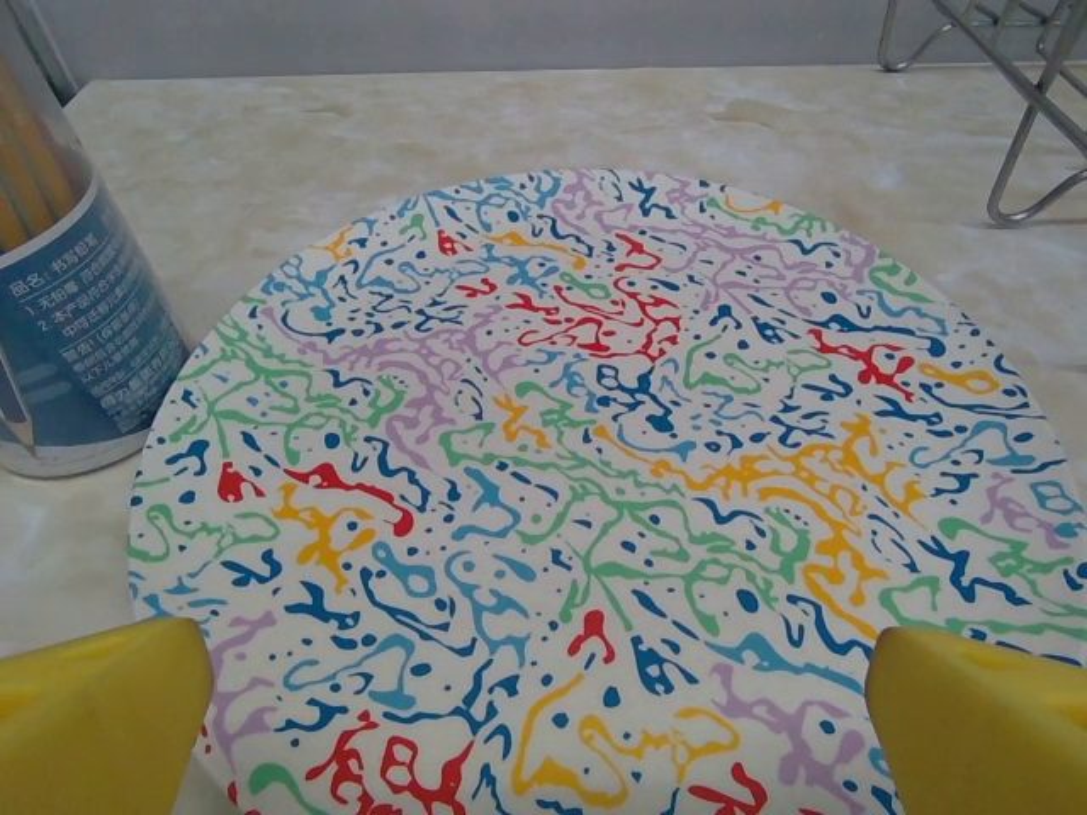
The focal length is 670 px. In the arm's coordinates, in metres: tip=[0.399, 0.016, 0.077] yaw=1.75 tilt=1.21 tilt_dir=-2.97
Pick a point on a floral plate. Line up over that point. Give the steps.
Floral plate: at (595, 493)
Where the gripper would land: (534, 774)
Error right in the image ~ 0.016 m
Error up in the image ~ 0.069 m
Image right, in the arm's axes = (cos(yaw), sin(yaw)) = (cos(1.75), sin(1.75)) = (-0.178, 0.984)
Image up, in the arm's axes = (-sin(yaw), cos(yaw)) = (-0.984, -0.178)
Move = error right * image right + error up * image up = 0.016 * (-0.178, 0.984) + 0.069 * (-0.984, -0.178) = (-0.071, 0.003) m
Target = tip + move = (0.399, 0.016) + (-0.071, 0.003) = (0.328, 0.019) m
Distance to move = sqrt((-0.071)**2 + 0.003**2) = 0.071 m
Lined up before the move (within 0.02 m)? 0.071 >= 0.02, so no
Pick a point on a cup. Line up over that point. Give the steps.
Cup: at (68, 323)
Where the gripper would land: (534, 774)
Error right in the image ~ -0.119 m
Error up in the image ~ 0.091 m
Image right, in the arm's axes = (cos(yaw), sin(yaw)) = (cos(1.75), sin(1.75)) = (-0.178, 0.984)
Image up, in the arm's axes = (-sin(yaw), cos(yaw)) = (-0.984, -0.178)
Move = error right * image right + error up * image up = -0.119 * (-0.178, 0.984) + 0.091 * (-0.984, -0.178) = (-0.068, -0.133) m
Target = tip + move = (0.399, 0.016) + (-0.068, -0.133) = (0.331, -0.117) m
Distance to move = sqrt((-0.068)**2 + (-0.133)**2) = 0.149 m
Lined up before the move (within 0.02 m)? 0.149 >= 0.02, so no
